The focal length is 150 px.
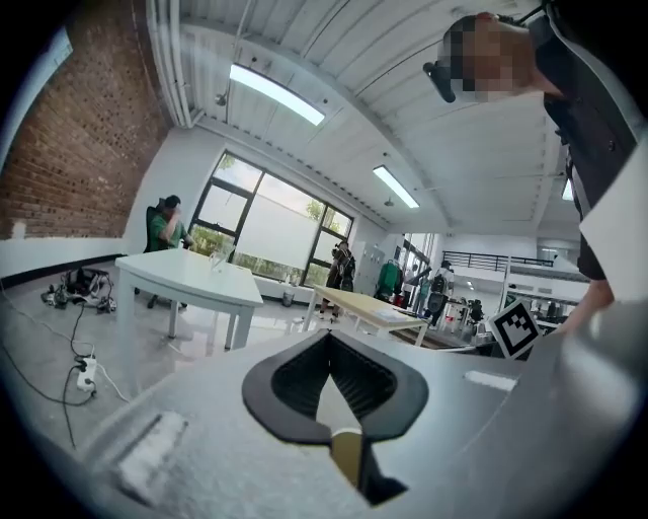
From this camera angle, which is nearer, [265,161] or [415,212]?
[265,161]

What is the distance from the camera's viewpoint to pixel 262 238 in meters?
2.984

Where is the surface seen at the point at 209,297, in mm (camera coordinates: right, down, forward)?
(-424, 156, 464)

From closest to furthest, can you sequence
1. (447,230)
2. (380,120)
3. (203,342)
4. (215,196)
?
(203,342)
(380,120)
(215,196)
(447,230)

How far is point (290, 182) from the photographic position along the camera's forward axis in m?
3.128

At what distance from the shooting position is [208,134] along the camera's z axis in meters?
1.970

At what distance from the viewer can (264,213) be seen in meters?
2.951

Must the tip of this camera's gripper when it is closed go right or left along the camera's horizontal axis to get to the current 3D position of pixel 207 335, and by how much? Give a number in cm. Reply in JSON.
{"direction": "left", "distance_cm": 113.4}

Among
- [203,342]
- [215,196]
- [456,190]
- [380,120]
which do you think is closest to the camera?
[203,342]

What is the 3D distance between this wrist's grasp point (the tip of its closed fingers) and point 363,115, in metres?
2.041

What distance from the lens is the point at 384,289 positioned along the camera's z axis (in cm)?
438.7

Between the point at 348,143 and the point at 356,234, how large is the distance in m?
2.322

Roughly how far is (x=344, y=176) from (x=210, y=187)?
8.734 feet

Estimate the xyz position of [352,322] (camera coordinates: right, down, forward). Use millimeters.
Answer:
(545, 1399, 2951)

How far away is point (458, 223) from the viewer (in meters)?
2.854

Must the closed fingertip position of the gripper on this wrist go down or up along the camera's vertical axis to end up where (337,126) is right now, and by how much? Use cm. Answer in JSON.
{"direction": "up", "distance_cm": 184.4}

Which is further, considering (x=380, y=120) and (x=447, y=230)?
(x=447, y=230)

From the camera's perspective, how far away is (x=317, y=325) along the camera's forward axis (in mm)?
2342

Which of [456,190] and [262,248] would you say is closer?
[456,190]

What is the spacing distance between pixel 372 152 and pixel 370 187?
3.271ft

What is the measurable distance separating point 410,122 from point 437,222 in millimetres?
2707

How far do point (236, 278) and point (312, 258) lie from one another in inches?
111.34

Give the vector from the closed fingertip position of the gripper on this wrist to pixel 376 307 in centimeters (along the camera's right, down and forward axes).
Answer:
(44.7, 43.1, 120.7)

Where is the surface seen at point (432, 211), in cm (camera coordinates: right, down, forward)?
(236.1, -95.9, 292.6)

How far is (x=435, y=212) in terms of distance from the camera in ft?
9.546

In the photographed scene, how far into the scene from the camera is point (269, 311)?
7.588ft

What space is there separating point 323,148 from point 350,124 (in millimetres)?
738
